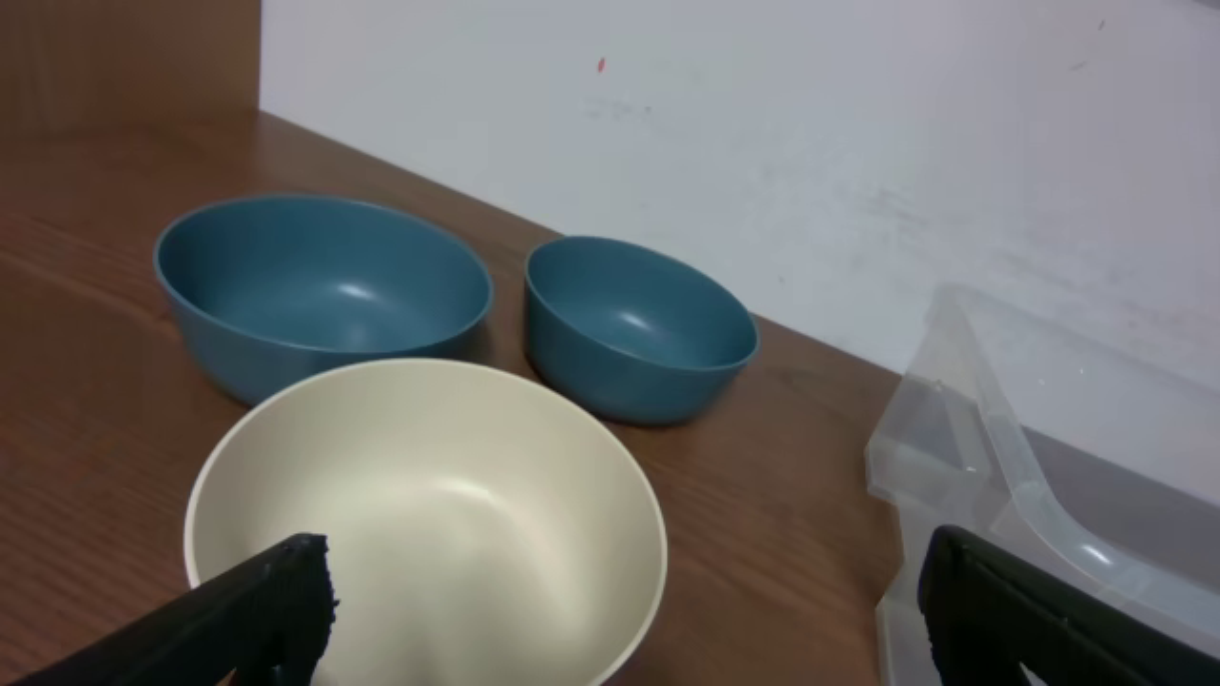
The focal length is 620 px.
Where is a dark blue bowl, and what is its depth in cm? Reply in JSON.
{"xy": [319, 284], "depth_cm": 40.3}
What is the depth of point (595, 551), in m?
0.27
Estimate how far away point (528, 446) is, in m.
0.30
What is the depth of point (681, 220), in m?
0.59
